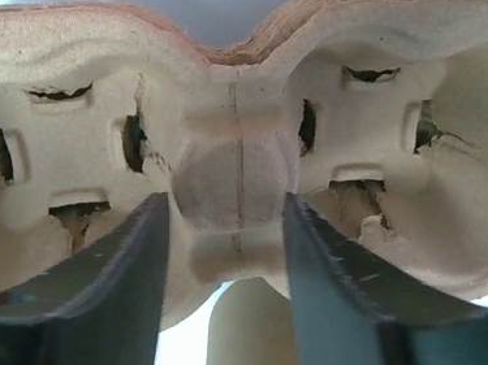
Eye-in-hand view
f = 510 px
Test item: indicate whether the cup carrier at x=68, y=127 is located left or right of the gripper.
Left.
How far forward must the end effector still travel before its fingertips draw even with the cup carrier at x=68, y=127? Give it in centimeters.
Approximately 3.7 cm.
